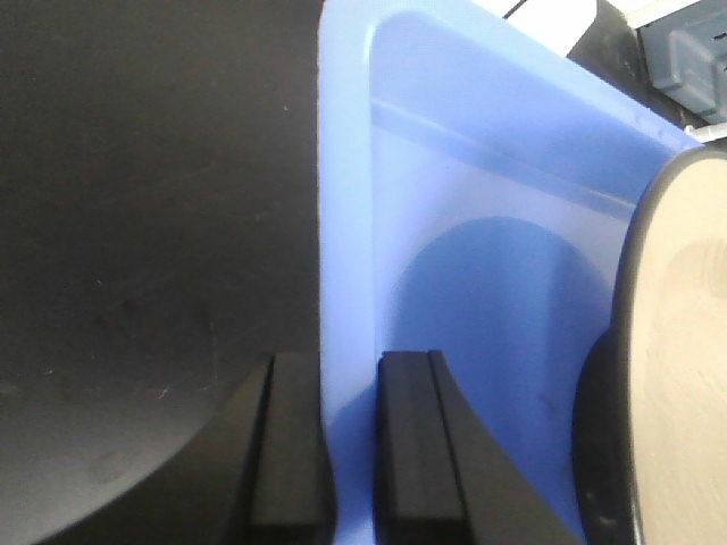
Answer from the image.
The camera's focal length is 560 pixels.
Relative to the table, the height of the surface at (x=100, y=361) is 0.0 cm.
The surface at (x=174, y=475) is 31.7 cm above the table.
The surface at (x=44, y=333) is 0.0 cm above the table.
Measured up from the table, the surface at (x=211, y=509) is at 32.5 cm.
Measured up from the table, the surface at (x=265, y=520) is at 32.1 cm.
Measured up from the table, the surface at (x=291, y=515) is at 32.3 cm.
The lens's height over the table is 38.9 cm.
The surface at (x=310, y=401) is 30.9 cm above the table.
